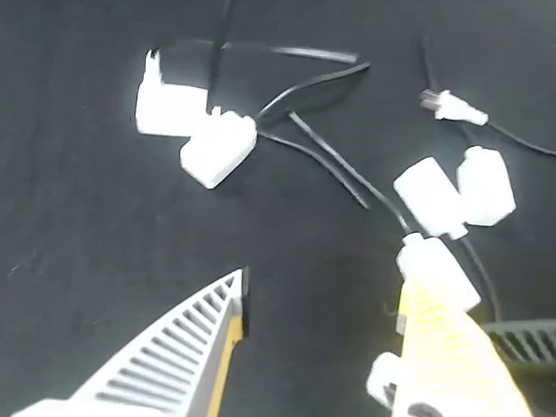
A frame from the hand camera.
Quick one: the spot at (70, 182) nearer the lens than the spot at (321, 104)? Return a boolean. True
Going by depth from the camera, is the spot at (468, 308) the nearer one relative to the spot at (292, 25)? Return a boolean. True
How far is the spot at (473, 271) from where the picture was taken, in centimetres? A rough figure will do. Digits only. 29
